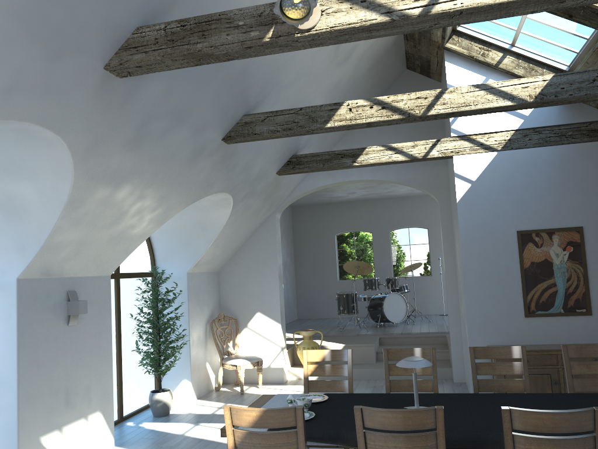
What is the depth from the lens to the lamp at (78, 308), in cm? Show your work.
Edges: (74, 290), (75, 325)
Physical size parallel to the image plane ~ 32.7 cm
Apparent size = sqrt((75 - 74)**2 + (325 - 290)**2) = 35 px
Focal length ~ 520 px
Distance = focal length * physical size / apparent size = 520 * 32.7 / 35 = 485.8 cm
